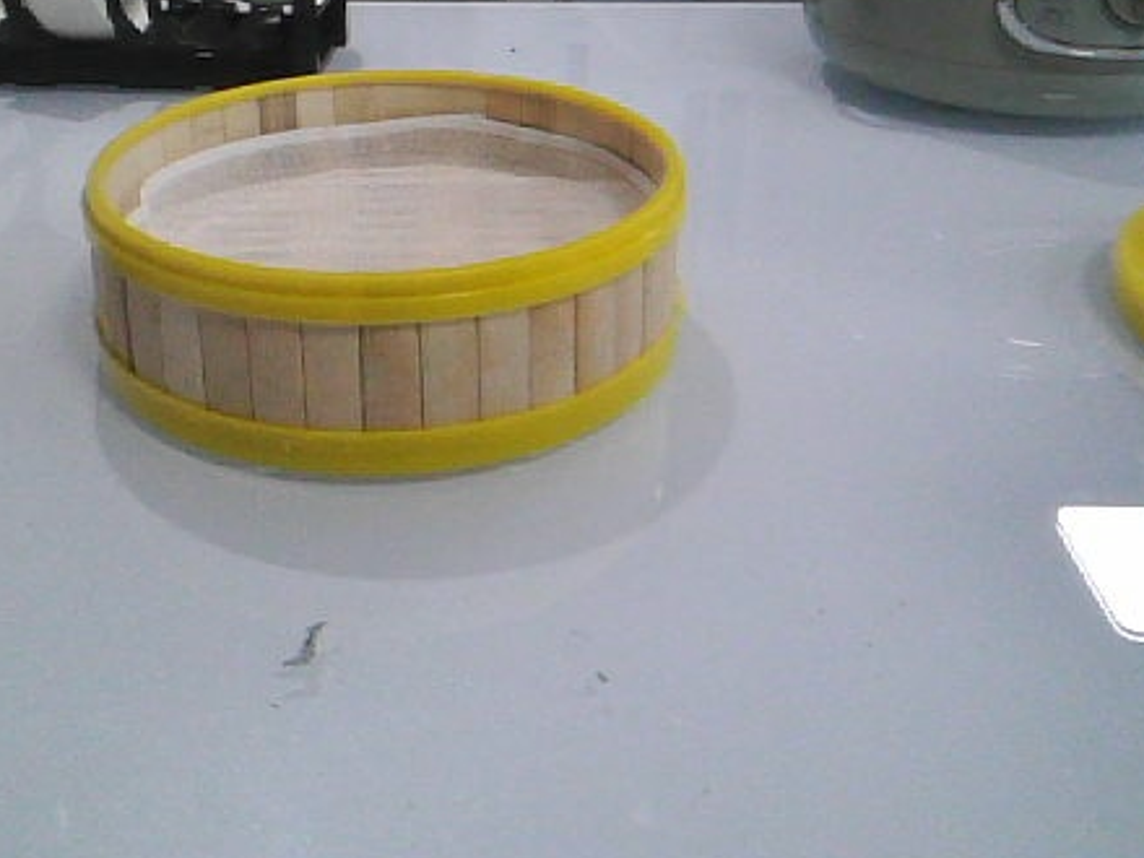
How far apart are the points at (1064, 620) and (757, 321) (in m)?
0.181
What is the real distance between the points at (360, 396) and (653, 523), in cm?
9.7
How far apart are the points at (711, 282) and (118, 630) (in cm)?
28.7
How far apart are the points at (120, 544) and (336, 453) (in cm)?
6.9
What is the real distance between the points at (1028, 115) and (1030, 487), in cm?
33.7
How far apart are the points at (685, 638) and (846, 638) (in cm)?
4.2
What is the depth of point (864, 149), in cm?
68.3
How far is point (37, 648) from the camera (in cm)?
33.9
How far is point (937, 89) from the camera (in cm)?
68.4
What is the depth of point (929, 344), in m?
0.487
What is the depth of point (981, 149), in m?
0.683
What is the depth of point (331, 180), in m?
0.558
